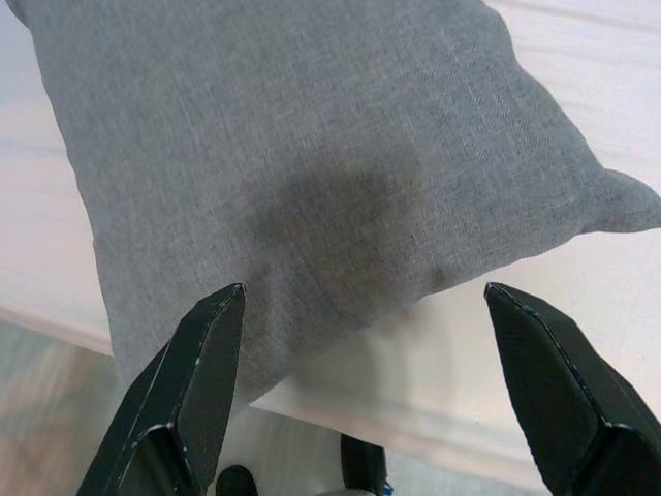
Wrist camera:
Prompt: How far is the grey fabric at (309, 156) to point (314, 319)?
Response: approximately 6.6 cm

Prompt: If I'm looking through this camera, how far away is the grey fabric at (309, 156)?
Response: approximately 16.7 cm

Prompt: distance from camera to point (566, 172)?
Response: approximately 15.5 cm

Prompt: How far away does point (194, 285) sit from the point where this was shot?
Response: approximately 17.8 cm

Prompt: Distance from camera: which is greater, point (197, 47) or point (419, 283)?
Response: point (197, 47)

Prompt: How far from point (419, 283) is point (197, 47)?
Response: approximately 14.3 cm

